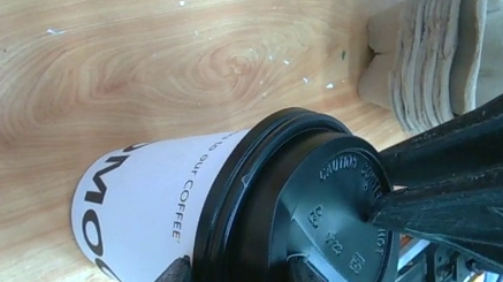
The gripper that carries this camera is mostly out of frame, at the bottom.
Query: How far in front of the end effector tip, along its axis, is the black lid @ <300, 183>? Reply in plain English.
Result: The forward offset of the black lid @ <300, 183> from the gripper's fingertips along the gripper's axis is 1.2 centimetres.
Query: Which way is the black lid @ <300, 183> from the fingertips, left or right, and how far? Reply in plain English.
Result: The sideways correction needed to align the end effector with the black lid @ <300, 183> is 1.7 centimetres to the right.
